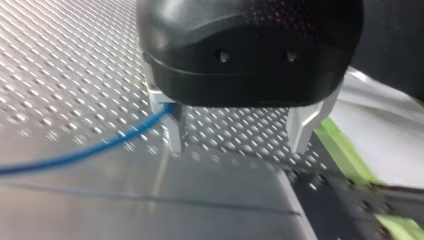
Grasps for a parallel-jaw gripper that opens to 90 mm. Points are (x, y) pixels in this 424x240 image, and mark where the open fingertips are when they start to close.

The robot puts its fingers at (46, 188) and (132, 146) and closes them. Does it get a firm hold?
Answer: No

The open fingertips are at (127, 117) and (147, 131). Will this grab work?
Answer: No

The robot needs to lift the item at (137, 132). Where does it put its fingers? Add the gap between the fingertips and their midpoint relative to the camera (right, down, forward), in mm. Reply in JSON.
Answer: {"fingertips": [[80, 159], [159, 127]], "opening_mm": 84, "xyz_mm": [-78, 11, 262]}

